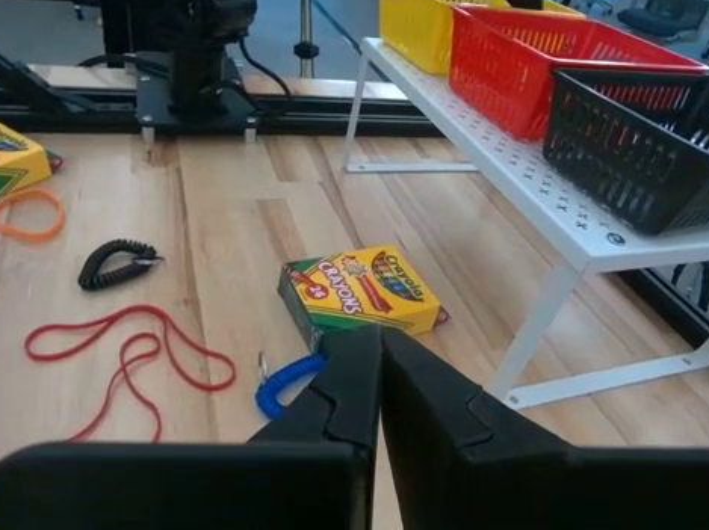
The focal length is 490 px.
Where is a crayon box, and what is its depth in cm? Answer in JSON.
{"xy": [362, 290], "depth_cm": 34.9}
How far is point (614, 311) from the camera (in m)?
0.42
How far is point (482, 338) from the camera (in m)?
0.37
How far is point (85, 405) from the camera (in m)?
0.28
